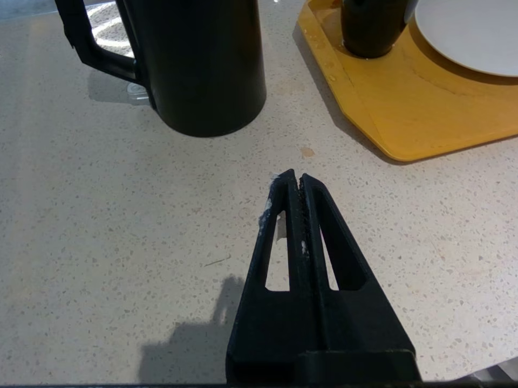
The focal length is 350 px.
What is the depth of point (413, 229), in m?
0.339
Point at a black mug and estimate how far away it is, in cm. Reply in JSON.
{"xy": [193, 36], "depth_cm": 29.3}
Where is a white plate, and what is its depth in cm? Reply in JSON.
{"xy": [510, 38], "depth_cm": 46.0}
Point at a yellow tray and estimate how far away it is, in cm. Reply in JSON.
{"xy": [431, 108], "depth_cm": 41.4}
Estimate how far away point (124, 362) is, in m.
0.283
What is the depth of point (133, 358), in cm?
28.4
